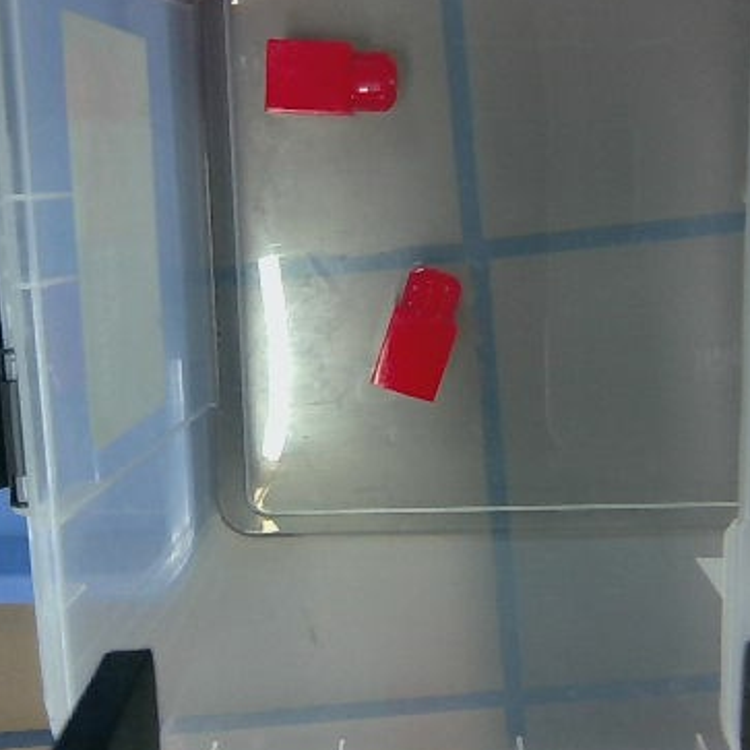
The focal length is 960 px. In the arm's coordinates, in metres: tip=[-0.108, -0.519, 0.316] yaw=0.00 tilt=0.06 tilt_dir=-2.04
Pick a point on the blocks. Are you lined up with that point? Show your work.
Blocks: at (420, 333)
Going straight down, the gripper lands at: (412, 350)
Offset right in the picture ≈ 0.004 m
Offset up in the picture ≈ 0.008 m
Picture right, in the arm's axes = (cos(yaw), sin(yaw)) = (cos(0.00), sin(0.00)) = (1.000, 0.000)
Picture up, in the arm's axes = (-sin(yaw), cos(yaw)) = (0.000, 1.000)
Move = offset right × picture right + offset up × picture up = 0.004 × (1.000, 0.000) + 0.008 × (0.000, 1.000) = (0.004, 0.008) m
New position = tip + move = (-0.108, -0.519) + (0.004, 0.008) = (-0.104, -0.511) m
Length of the move = √(0.004² + 0.008²) = 0.009 m
Lined up (within 0.02 m)? 0.009 < 0.02, so yes
